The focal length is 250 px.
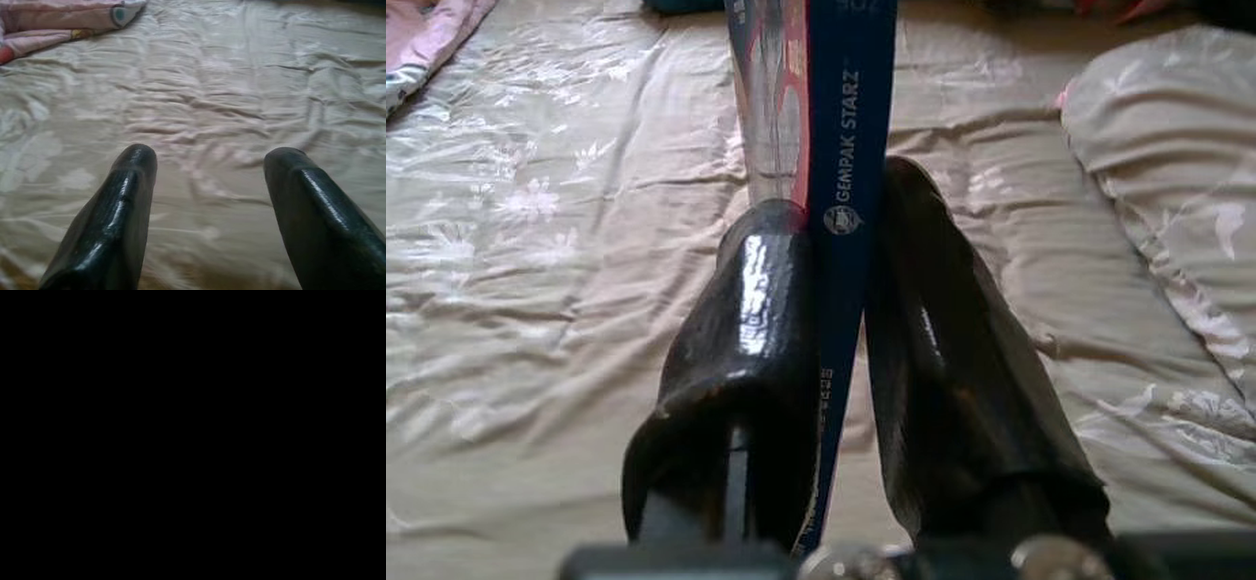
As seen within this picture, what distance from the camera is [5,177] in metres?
0.37

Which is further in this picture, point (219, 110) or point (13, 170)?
point (219, 110)

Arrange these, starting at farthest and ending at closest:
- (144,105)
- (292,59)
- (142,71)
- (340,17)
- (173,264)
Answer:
(340,17) → (292,59) → (142,71) → (144,105) → (173,264)

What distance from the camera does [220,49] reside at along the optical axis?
0.69 meters

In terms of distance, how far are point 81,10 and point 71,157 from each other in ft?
1.48

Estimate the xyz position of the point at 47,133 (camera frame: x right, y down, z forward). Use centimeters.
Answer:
(-26.6, -1.9, 43.8)

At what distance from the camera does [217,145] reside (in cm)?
45.3

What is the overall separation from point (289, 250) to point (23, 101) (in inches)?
22.13

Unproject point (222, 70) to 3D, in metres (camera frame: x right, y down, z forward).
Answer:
(0.075, -0.190, 0.623)

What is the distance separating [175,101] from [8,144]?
31.7 cm

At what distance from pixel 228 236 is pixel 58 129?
35.5 cm

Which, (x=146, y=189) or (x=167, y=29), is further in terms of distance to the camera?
(x=167, y=29)

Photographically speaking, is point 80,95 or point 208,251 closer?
point 208,251

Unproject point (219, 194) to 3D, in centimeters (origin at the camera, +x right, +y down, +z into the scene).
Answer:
(4.0, 7.9, 38.6)

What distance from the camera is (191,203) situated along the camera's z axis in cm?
37.3

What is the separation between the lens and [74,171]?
1.293 ft

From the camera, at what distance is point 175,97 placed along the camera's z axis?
0.54 meters

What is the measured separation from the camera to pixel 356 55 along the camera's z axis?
0.72 metres

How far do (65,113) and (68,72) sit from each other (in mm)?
142

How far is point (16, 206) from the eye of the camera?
0.35 metres

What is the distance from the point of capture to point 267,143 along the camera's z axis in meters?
0.46

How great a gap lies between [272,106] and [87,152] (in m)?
0.39

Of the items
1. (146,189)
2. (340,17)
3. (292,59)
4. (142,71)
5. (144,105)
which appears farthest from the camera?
(340,17)
